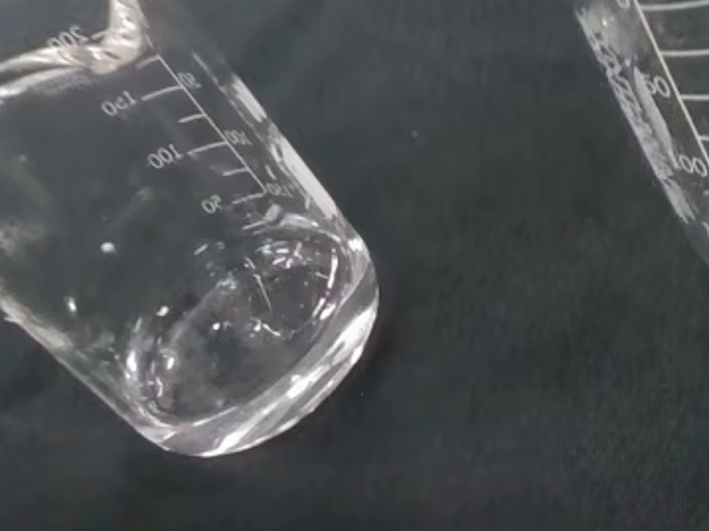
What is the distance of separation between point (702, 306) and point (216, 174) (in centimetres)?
9.5

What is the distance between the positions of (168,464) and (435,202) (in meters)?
0.084

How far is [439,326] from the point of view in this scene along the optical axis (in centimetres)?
25.2

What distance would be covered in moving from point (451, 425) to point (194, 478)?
6.0cm

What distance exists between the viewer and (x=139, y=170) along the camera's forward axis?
0.221 metres

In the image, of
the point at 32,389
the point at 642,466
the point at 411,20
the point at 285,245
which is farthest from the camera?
the point at 411,20

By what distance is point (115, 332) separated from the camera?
23.6 centimetres

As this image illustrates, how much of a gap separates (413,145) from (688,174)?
0.384 ft

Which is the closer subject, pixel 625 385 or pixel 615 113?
pixel 625 385

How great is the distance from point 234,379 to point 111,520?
0.139 ft

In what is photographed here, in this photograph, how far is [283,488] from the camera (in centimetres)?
24.4

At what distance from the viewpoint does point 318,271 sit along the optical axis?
25.4cm

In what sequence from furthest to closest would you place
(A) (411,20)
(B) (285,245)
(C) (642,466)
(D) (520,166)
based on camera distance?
(A) (411,20) → (D) (520,166) → (B) (285,245) → (C) (642,466)

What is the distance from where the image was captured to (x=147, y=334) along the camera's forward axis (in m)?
0.239

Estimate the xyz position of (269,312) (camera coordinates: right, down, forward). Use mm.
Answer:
(-17, 10, 248)

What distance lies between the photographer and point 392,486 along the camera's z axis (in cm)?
22.9

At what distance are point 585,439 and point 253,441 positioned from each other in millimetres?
74

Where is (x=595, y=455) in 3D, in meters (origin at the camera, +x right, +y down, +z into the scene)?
(0.042, 0.033, 0.210)

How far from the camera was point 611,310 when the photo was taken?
23.1 centimetres

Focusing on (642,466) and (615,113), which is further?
(615,113)

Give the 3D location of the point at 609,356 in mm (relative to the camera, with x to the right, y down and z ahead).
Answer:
(47, 17, 223)

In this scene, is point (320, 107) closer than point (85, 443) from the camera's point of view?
No

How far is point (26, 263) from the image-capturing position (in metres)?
0.221
